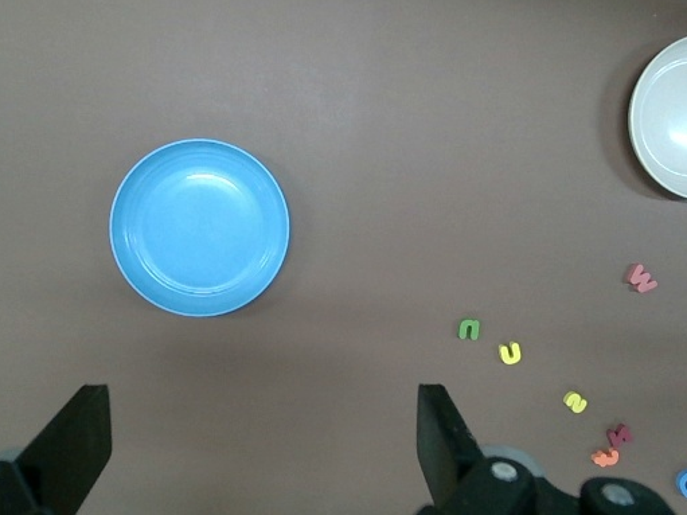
Ignore everything else; how wide is the blue plate? Give it in inches. No need to be exact. Leave out the unit. -> 8
How far is the blue plate from me, looking through this camera? Give it in inches. No need to be exact. Leave out the unit. -> 23
